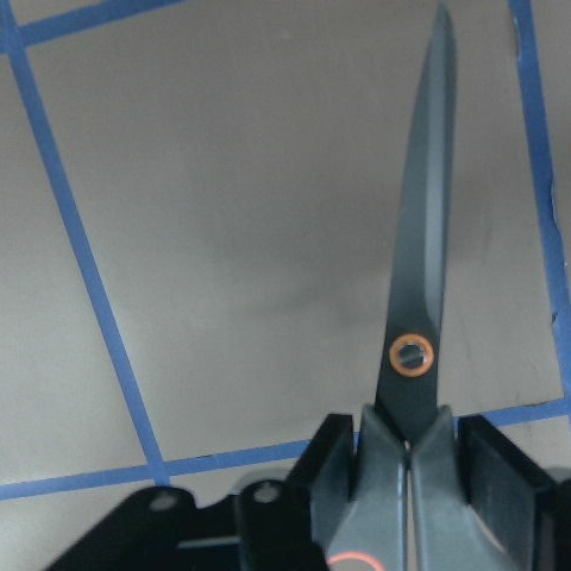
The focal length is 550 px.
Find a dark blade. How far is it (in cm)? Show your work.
Location: (407, 387)
Edge pixels: (399, 221), (446, 224)
Span in the image = sqrt((446 - 399)^2 + (224 - 221)^2) = 47 px
Physical span: about 1.2 cm
Distance = focal length * physical span / span in the image = 550 * 1.2 / 47 = 14.0 cm
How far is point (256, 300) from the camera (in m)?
0.295
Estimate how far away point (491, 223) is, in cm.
27.6
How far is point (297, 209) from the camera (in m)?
0.283
